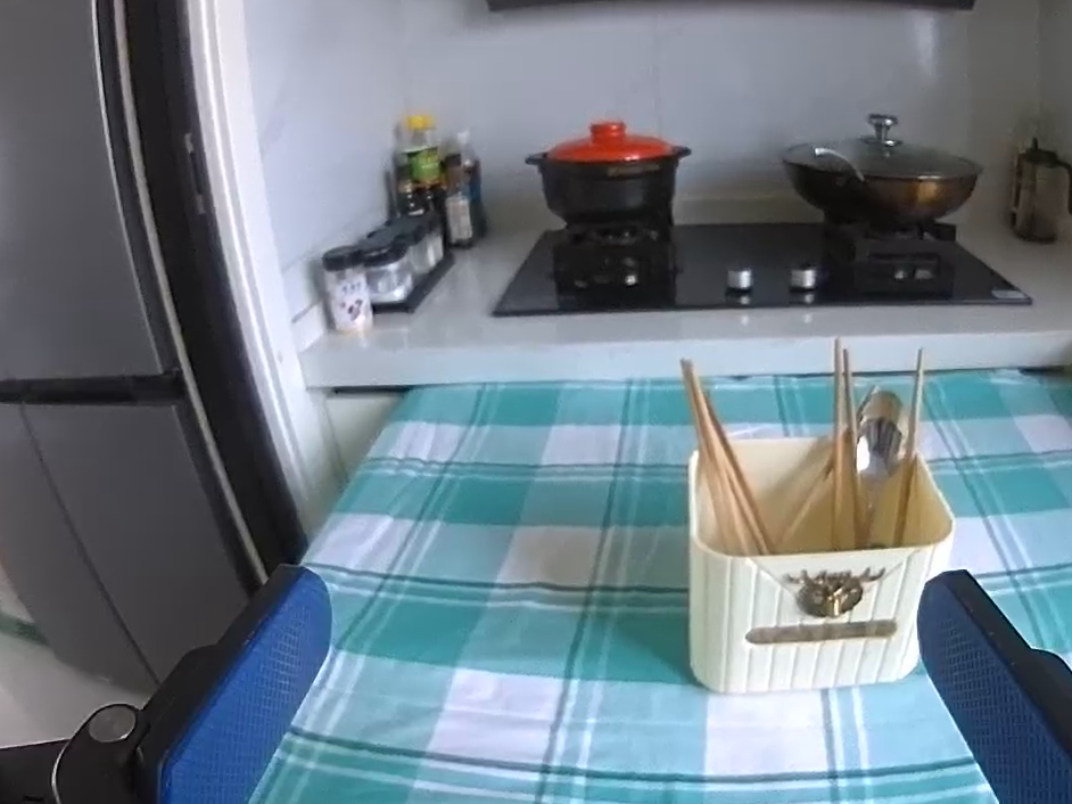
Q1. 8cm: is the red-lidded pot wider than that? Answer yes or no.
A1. yes

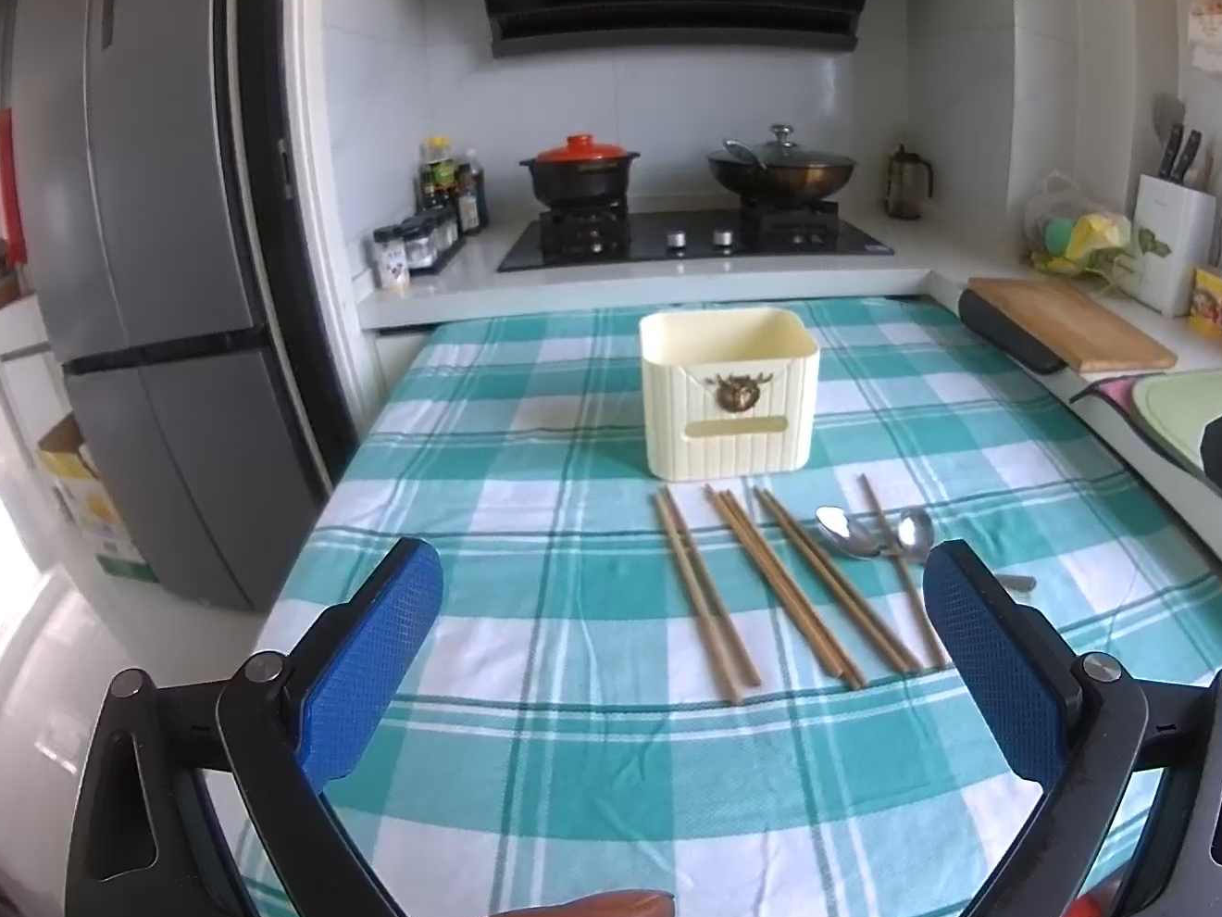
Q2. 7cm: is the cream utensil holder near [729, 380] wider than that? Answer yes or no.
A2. yes

